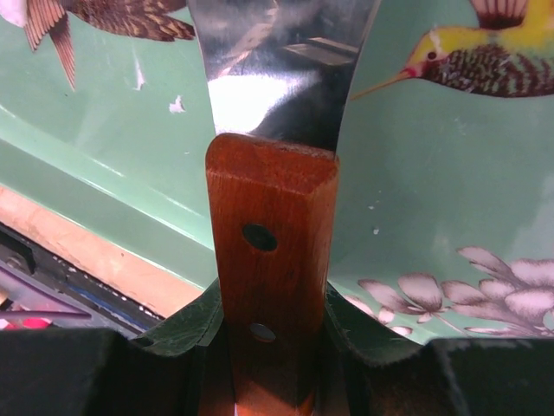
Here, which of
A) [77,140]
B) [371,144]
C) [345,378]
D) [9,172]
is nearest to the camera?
[345,378]

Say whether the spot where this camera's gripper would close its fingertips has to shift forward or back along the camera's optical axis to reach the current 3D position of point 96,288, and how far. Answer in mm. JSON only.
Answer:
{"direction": "forward", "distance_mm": 201}

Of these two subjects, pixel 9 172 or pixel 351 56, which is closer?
pixel 351 56

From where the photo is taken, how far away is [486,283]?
10.9 centimetres

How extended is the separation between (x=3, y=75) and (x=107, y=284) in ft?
0.778

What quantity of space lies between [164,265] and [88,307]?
0.302m

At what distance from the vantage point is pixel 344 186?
10.2 centimetres

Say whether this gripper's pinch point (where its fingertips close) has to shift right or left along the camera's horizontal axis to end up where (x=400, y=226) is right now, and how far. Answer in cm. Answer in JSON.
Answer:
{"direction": "right", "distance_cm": 3.5}

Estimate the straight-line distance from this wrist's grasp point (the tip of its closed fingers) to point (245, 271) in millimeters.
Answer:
68

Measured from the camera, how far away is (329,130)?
69 mm

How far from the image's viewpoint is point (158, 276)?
252 mm

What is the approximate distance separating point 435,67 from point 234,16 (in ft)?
0.121

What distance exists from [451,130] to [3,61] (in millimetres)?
139

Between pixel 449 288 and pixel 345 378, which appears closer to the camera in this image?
pixel 345 378

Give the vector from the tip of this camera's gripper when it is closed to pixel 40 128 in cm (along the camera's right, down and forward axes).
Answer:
(-9.4, -6.0, 0.2)

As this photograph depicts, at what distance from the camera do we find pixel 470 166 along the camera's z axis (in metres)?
0.081

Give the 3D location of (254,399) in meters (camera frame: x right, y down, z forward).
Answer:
(-0.006, 0.056, 0.110)

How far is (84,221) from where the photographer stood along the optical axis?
0.171 m

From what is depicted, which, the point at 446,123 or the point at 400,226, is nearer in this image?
the point at 446,123

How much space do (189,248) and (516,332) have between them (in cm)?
13.0

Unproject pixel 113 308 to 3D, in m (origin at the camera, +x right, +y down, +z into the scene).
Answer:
(-0.167, 0.102, 0.383)

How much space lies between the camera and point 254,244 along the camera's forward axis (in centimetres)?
7.6

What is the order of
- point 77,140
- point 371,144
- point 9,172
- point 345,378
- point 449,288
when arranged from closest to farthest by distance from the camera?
1. point 345,378
2. point 371,144
3. point 449,288
4. point 77,140
5. point 9,172

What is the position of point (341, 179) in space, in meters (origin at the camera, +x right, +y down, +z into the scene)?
(0.017, -0.007, 0.101)

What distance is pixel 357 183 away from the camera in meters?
0.099

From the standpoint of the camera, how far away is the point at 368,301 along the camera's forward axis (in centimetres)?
14.7

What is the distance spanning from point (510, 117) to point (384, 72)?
25mm
